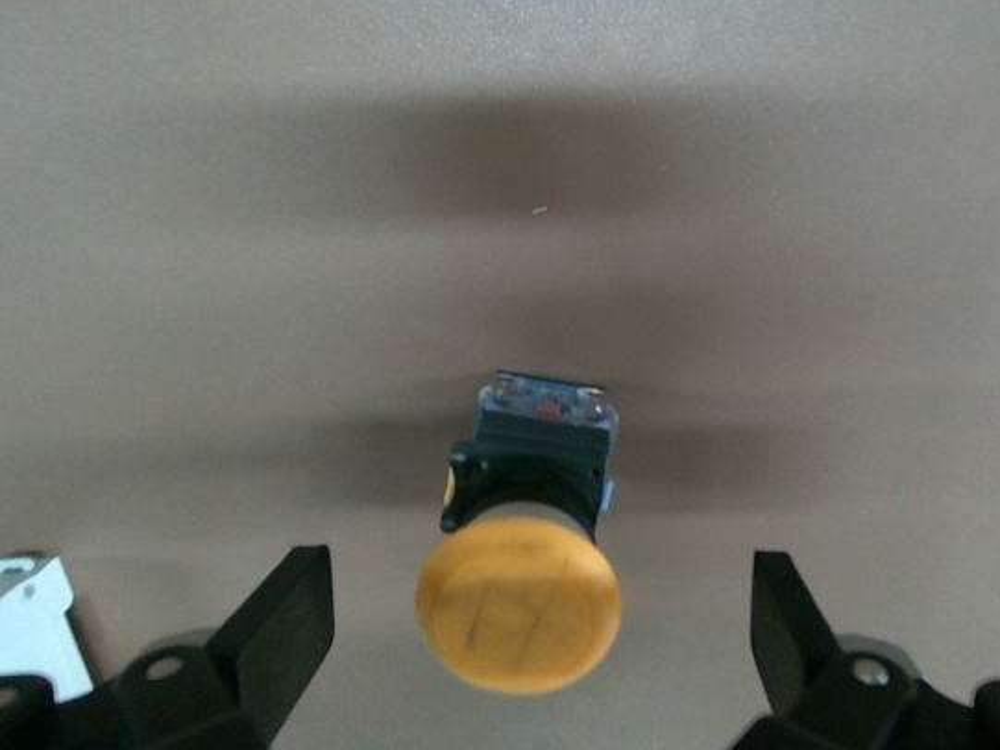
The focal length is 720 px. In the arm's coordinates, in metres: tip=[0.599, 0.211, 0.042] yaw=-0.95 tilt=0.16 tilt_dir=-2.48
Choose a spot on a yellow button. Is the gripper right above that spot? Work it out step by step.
Yellow button: at (520, 593)
Spot straight below the gripper: (549, 569)
Gap right in the picture ≈ -0.003 m
Gap up in the picture ≈ 0.017 m (as if seen from straight overhead; perspective puts the point's pixel below the landing spot)
Picture right, in the arm's axes = (cos(yaw), sin(yaw)) = (cos(-0.95), sin(-0.95)) = (0.582, -0.813)
Picture up, in the arm's axes = (-sin(yaw), cos(yaw)) = (0.813, 0.582)
Move = gap right · picture right + gap up · picture up = -0.003 · (0.582, -0.813) + 0.017 · (0.813, 0.582) = (0.012, 0.012) m
Target = tip + move = (0.599, 0.211) + (0.012, 0.012) = (0.611, 0.223) m
Length of the move = √(0.012² + 0.012²) = 0.017 m
Lined up (within 0.02 m)? 0.017 < 0.02, so yes
